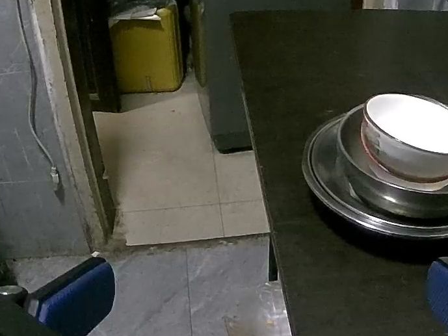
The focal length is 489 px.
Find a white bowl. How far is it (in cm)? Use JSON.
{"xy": [415, 143], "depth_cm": 32.8}
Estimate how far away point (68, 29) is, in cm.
99.8
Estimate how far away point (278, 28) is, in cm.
67.7
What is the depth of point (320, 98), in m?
0.522
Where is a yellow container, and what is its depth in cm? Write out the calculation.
Pixel: (144, 47)
Edge pixels: (112, 51), (180, 45)
Span in pixels = √((180 − 112)² + (51 − 45)²) = 68 px
True span ≈ 26.9 cm
Depth = focal length × true span / span in pixels = 489 × 26.9 / 68 = 193.4 cm
